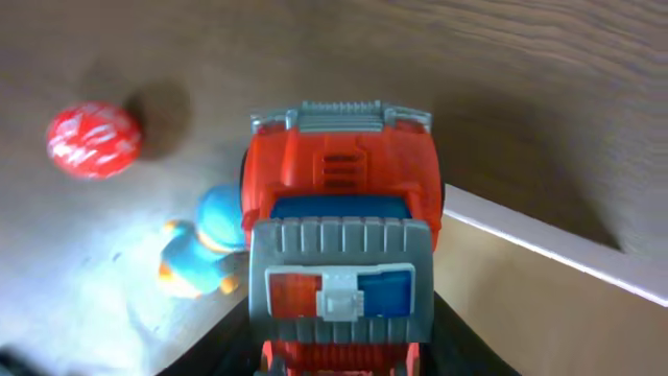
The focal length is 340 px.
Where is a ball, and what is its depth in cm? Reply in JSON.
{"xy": [94, 140], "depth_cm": 26.2}
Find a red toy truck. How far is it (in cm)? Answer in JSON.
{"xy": [339, 198], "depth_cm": 8.6}
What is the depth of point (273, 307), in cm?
7.4
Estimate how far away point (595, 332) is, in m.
0.22
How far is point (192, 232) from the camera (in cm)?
27.1
